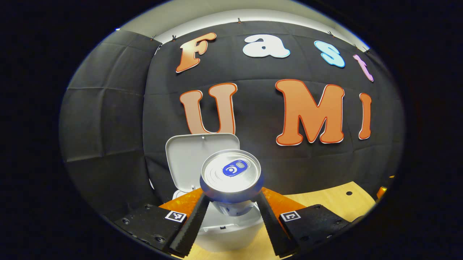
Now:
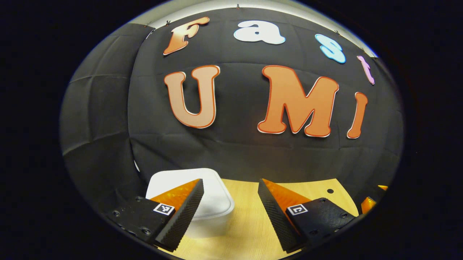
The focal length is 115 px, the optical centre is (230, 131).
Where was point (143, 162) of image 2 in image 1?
[158, 180]
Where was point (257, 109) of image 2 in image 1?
[274, 123]
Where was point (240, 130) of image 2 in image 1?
[260, 145]
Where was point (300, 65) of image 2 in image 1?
[307, 76]
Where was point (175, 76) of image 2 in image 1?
[191, 95]
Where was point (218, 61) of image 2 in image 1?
[233, 78]
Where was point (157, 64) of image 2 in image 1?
[170, 82]
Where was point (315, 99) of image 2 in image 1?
[326, 107]
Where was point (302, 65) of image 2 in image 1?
[309, 76]
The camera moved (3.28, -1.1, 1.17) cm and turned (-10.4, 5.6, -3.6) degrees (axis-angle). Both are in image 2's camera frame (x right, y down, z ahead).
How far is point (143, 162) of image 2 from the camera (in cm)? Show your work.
Same point in image 1: (158, 180)
Lens distortion: too large to triangulate
Depth ≈ 59.0 cm
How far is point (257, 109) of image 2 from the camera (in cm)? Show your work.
Same point in image 1: (274, 123)
Lens distortion: small
Corrected for the turn = (274, 123) rotated by (10.4, -5.6, 3.6) degrees = (264, 105)
Parallax in x = 264 - 257 = 7 px, too small to triangulate
Depth ≈ 42.0 cm
